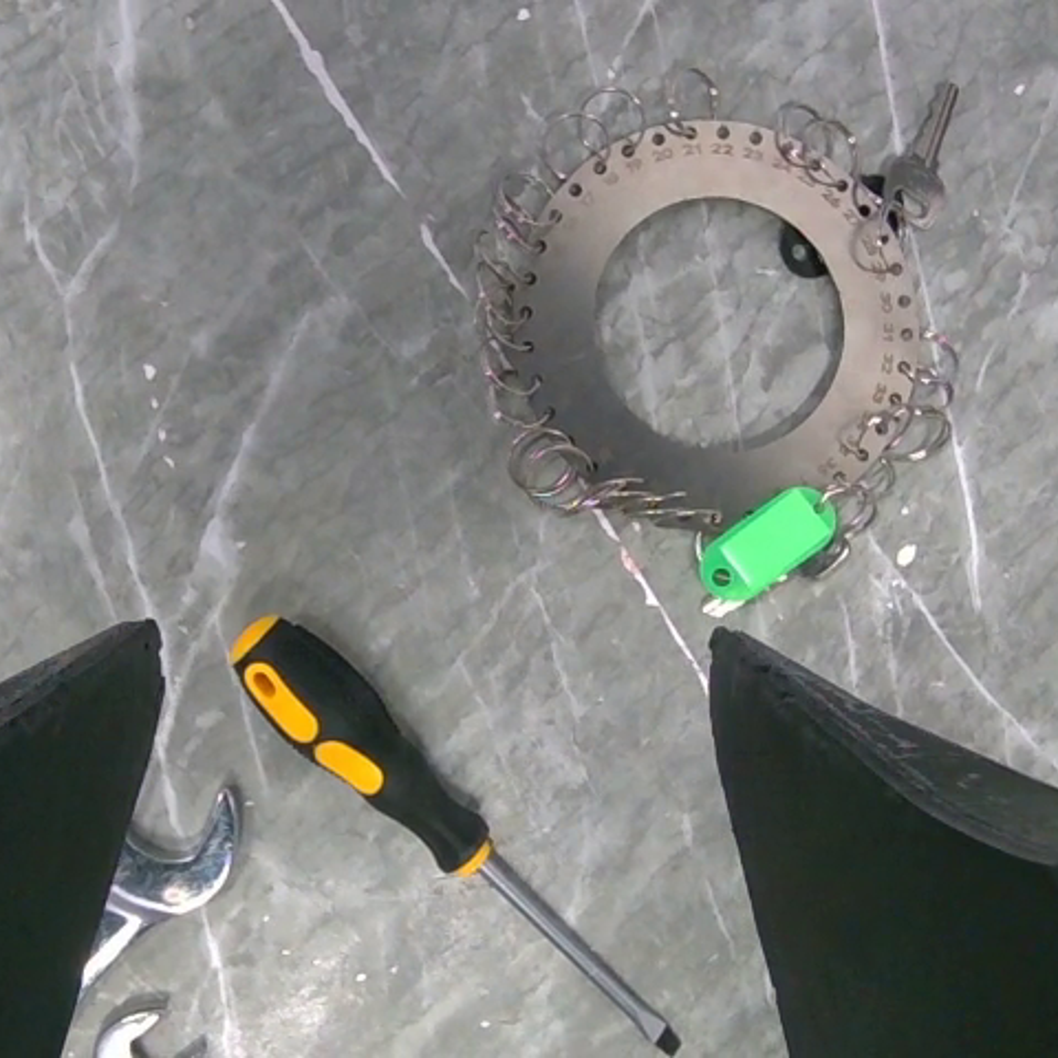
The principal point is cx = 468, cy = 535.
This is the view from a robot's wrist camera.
Input: With the camera at the origin and axes x right, y down, z forward, what are the coordinates of the green tag in inches?
Output: 4.0, 0.0, 12.2
Input: Measured from the camera, what are the coordinates of the key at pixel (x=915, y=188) along x right, y down, z forward? Please use inches.
Output: 6.1, -4.7, 12.9
Input: Report x, y, z in inches for the black-and-yellow handle, relative to the camera, with axes x right, y down, z forward.
Output: -1.7, 2.1, 11.2
